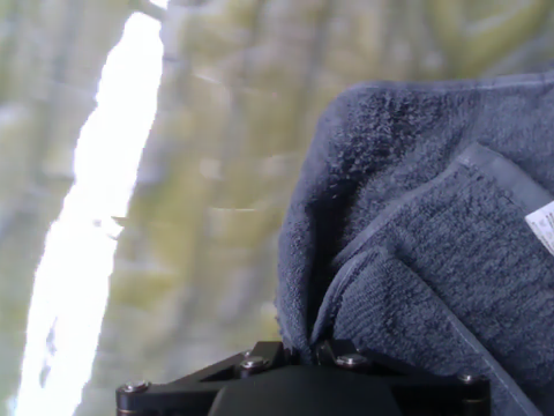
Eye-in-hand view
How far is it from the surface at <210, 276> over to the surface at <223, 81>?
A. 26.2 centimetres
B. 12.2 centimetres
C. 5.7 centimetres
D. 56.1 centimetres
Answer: B
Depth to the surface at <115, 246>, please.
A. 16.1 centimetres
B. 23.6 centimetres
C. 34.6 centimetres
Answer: C
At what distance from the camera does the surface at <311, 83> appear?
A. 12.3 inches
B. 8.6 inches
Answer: A
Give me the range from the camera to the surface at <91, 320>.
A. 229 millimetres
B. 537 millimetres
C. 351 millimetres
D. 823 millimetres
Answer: C
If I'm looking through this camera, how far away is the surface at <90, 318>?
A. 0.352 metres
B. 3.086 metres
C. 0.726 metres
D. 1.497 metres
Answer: A
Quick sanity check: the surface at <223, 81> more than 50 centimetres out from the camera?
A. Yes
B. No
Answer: B
